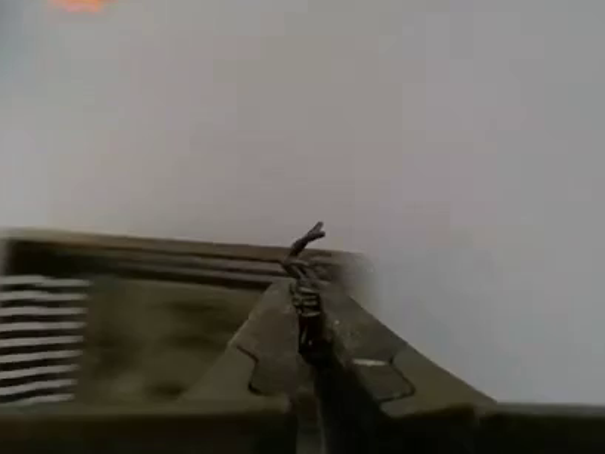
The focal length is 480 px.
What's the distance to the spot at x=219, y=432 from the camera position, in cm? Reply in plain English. The spot at x=219, y=432 has a depth from the camera of 3 centimetres.
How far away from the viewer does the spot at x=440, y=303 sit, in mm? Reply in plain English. The distance between the lens and the spot at x=440, y=303 is 207 millimetres.
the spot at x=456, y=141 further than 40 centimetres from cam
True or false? False.
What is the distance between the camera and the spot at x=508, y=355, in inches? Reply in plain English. Seen from the camera, the spot at x=508, y=355 lies at a depth of 8 inches.
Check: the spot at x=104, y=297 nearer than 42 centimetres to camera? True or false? True.
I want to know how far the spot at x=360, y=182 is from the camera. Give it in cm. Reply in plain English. The spot at x=360, y=182 is at a depth of 22 centimetres.
